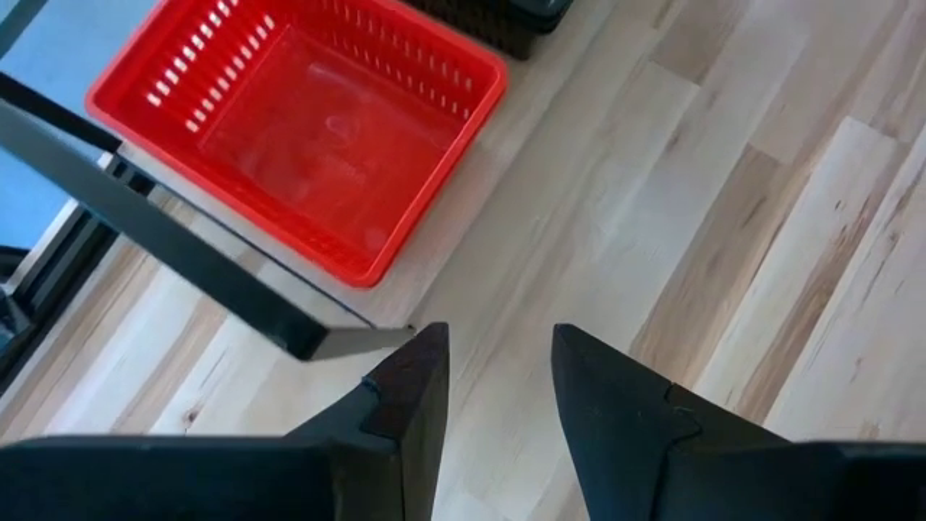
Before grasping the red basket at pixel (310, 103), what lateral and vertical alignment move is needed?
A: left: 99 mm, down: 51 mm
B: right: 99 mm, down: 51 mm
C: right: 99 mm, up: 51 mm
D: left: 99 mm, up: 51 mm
D: left: 99 mm, up: 51 mm
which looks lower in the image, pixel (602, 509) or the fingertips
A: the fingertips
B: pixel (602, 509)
B: pixel (602, 509)
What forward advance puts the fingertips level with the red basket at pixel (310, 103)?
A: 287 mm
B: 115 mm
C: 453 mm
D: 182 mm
D: 182 mm
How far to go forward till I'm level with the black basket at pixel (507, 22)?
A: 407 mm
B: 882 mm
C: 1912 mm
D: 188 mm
D: 188 mm
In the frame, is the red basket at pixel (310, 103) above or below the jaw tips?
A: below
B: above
B: above
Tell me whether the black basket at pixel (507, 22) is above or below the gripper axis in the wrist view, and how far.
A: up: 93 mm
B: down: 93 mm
A: up: 93 mm
